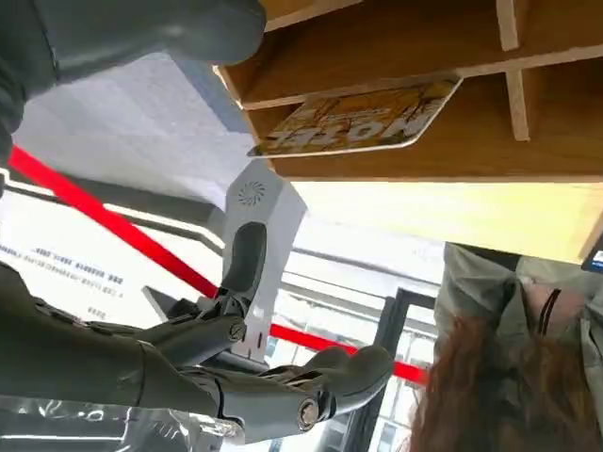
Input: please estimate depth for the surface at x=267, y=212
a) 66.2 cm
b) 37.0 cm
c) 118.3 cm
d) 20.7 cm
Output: c)
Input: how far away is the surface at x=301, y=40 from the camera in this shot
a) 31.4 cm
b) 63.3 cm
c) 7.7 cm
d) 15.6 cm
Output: d)
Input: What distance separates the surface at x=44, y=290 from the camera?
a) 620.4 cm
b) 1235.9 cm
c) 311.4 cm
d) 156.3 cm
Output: c)
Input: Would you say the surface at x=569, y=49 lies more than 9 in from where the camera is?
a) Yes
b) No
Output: b)
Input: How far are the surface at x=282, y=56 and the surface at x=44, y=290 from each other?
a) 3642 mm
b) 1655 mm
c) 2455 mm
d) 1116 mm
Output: a)
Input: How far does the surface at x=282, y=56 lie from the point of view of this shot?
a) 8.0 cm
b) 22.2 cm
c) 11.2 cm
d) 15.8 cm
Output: d)
